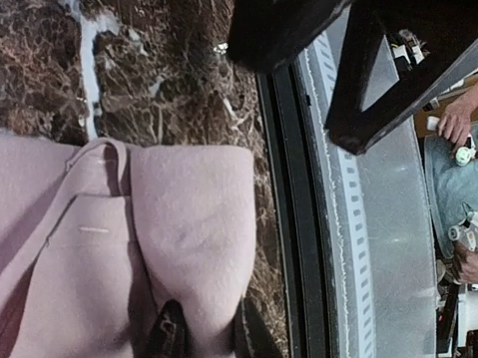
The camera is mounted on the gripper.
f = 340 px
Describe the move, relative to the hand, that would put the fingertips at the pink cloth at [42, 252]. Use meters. left 0.042, up 0.028, back 0.006
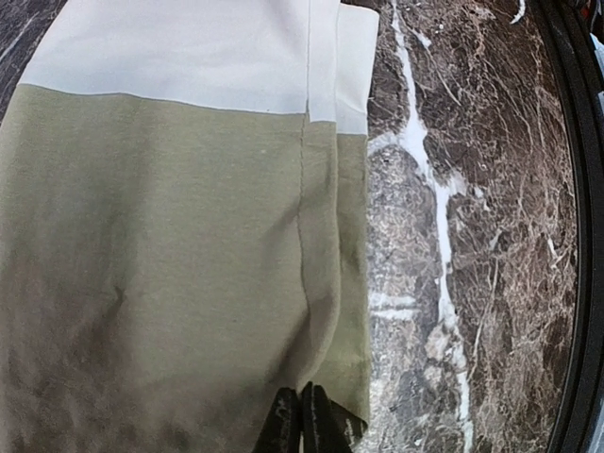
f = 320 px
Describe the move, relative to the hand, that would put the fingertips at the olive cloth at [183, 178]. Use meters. left 0.041, up 0.059, forward 0.042
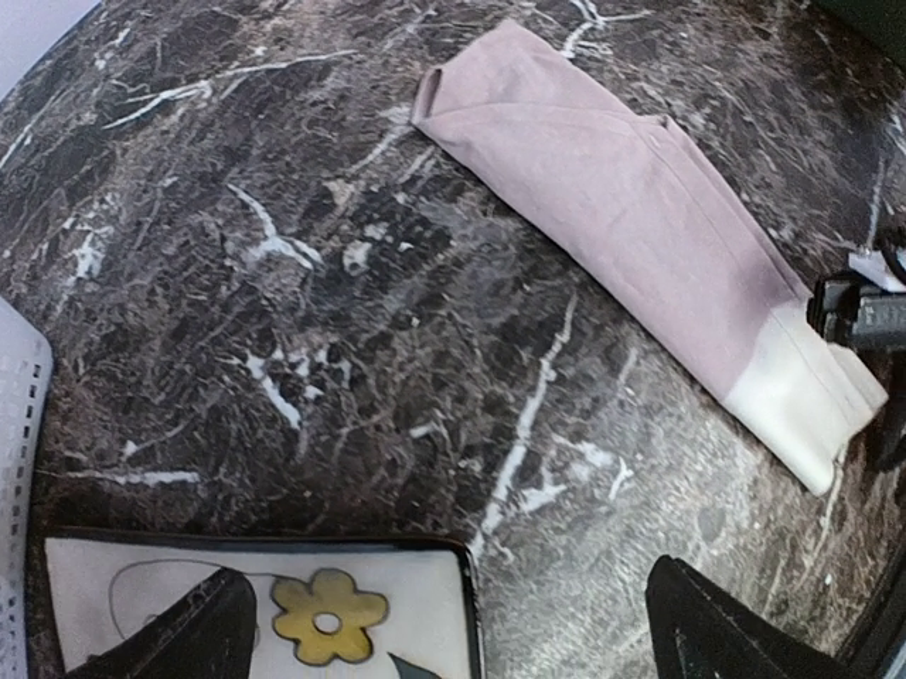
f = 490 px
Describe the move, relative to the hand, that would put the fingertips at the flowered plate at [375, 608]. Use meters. left 0.028, down 0.077, forward 0.050
